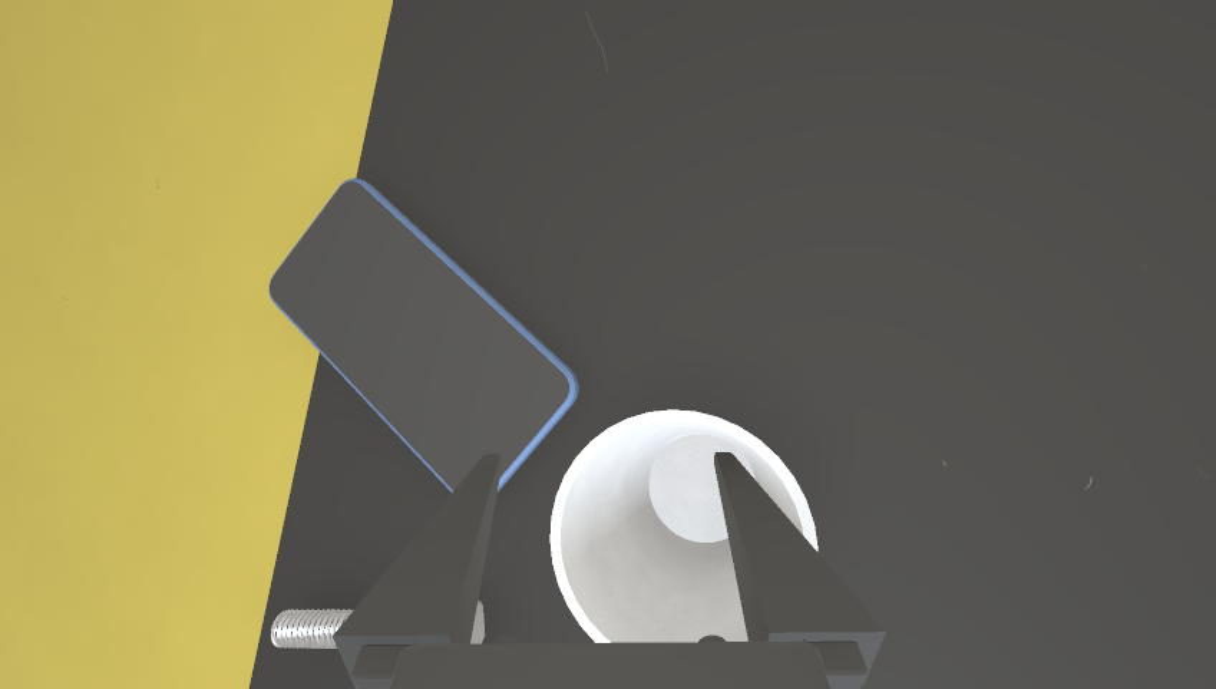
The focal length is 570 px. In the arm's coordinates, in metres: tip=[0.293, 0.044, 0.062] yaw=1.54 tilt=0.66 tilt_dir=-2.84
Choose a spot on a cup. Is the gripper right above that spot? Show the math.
Cup: pixel (660, 528)
Where the gripper would land if it went straight down: (628, 446)
Error right in the image ≈ 0.002 m
Error up in the image ≈ -0.037 m
Image right, in the arm's axes = (cos(yaw), sin(yaw)) = (cos(1.54), sin(1.54)) = (0.031, 1.000)
Image up, in the arm's axes = (-sin(yaw), cos(yaw)) = (-1.000, 0.031)
Move = error right × image right + error up × image up = 0.002 × (0.031, 1.000) + (-0.037) × (-1.000, 0.031) = (0.037, 0.001) m
Target = tip + move = (0.293, 0.044) + (0.037, 0.001) = (0.330, 0.045) m
Length of the move = √(0.037² + 0.001²) = 0.037 m
Lined up (within 0.02 m)? 0.037 ≥ 0.02, so no
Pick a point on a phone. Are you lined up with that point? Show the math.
Phone: pixel (420, 338)
Where the gripper would land if it went straight down: (628, 446)
Error right in the image ≈ -0.105 m
Error up in the image ≈ 0.040 m
Image right, in the arm's axes = (cos(yaw), sin(yaw)) = (cos(1.54), sin(1.54)) = (0.031, 1.000)
Image up, in the arm's axes = (-sin(yaw), cos(yaw)) = (-1.000, 0.031)
Move = error right × image right + error up × image up = -0.105 × (0.031, 1.000) + 0.040 × (-1.000, 0.031) = (-0.043, -0.104) m
Target = tip + move = (0.293, 0.044) + (-0.043, -0.104) = (0.250, -0.060) m
Length of the move = √((-0.043)² + (-0.104)²) = 0.113 m
Lined up (within 0.02 m)? 0.113 ≥ 0.02, so no
